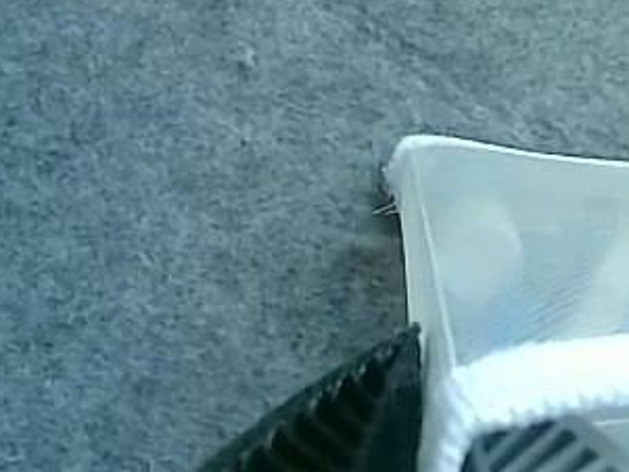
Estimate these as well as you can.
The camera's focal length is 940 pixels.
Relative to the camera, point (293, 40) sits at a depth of 31 cm.
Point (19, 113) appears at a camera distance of 32 cm.
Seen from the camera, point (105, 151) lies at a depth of 31 cm.
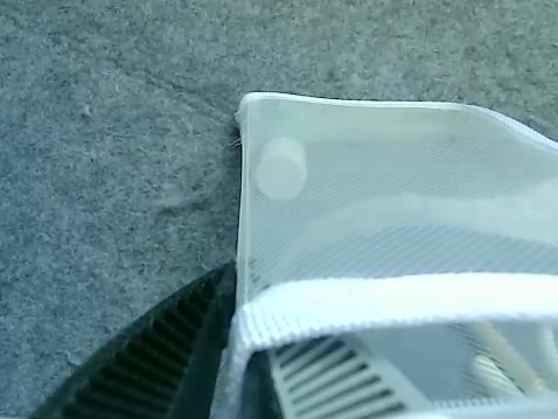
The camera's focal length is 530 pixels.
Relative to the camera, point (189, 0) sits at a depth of 30 cm.
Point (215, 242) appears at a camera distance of 28 cm.
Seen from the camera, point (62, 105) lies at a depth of 29 cm.
